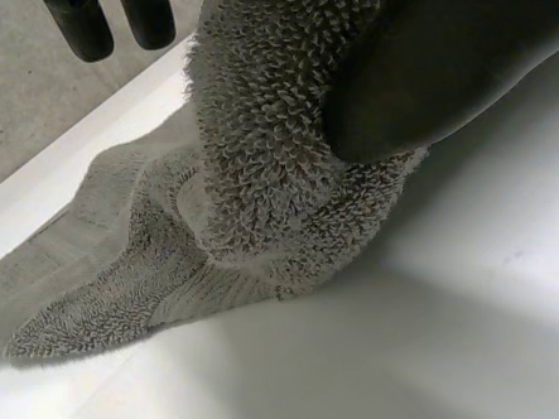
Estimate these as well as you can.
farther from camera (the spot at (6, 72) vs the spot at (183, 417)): spot at (6, 72)
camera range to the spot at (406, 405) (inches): 5
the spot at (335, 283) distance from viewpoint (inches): 7
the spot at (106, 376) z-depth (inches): 8
